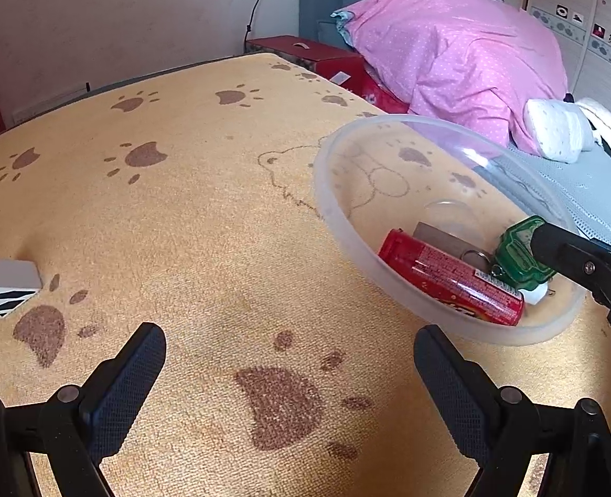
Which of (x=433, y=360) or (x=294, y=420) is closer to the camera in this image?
(x=433, y=360)

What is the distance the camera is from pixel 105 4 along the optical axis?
86.6cm

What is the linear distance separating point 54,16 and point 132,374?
154.6 centimetres

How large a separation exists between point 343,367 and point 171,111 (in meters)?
0.315

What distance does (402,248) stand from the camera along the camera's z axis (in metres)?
0.171

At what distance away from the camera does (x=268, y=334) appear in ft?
0.540

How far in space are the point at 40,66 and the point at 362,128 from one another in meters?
1.491

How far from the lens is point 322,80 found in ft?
1.346

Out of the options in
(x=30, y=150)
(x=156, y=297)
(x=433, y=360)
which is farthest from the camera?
(x=30, y=150)

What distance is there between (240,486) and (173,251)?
0.469 ft

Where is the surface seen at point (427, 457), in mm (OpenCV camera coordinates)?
(60, 102, 126)

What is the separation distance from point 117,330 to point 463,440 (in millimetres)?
169

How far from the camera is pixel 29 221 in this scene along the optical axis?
7.62 inches

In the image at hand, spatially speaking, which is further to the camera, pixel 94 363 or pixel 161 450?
pixel 94 363

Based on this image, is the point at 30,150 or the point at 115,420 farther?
the point at 30,150

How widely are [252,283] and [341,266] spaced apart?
0.055 metres

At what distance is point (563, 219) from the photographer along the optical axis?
21.2 centimetres

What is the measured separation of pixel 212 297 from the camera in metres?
0.175

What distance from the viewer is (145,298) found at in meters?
0.169

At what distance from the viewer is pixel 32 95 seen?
920mm

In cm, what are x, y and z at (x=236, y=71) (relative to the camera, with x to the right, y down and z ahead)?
(-9.8, -25.5, 40.8)

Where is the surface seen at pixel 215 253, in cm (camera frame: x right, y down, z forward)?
(-5.5, 0.3, 19.5)

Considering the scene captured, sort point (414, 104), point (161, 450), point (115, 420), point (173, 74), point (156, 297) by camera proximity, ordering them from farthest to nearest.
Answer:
point (414, 104) → point (173, 74) → point (156, 297) → point (161, 450) → point (115, 420)
